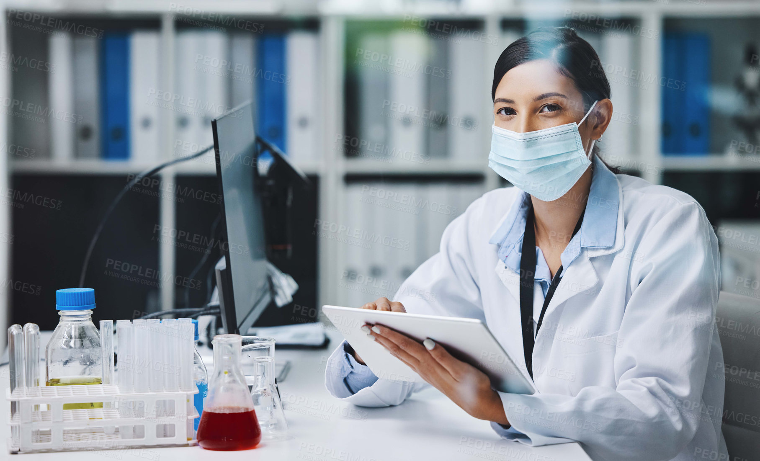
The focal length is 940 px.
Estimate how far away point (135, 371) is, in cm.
103.0
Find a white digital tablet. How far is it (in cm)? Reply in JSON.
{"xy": [436, 330], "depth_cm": 103.1}
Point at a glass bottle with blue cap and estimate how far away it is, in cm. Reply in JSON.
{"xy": [73, 344], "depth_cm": 109.2}
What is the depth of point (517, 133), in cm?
134.9
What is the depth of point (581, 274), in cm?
127.9
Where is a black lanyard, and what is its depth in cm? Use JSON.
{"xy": [529, 286], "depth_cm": 134.7}
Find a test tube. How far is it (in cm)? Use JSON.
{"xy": [186, 366], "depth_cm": 103.3}
